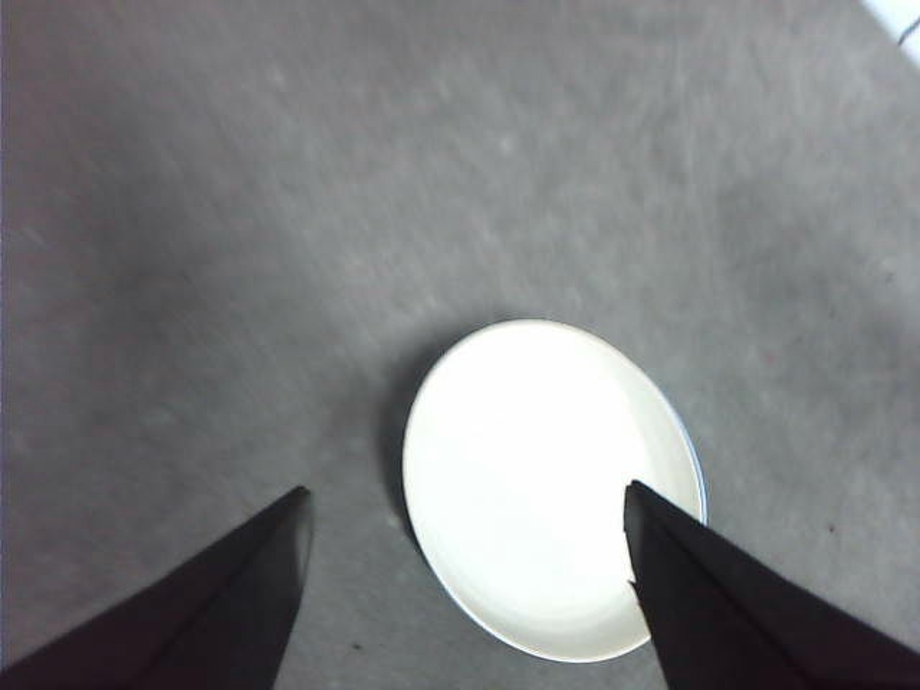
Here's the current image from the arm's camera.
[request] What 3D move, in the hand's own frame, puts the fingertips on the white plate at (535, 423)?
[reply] 4.1 cm right, 12.7 cm down and 27.9 cm forward
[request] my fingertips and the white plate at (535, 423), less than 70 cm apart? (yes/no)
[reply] Yes
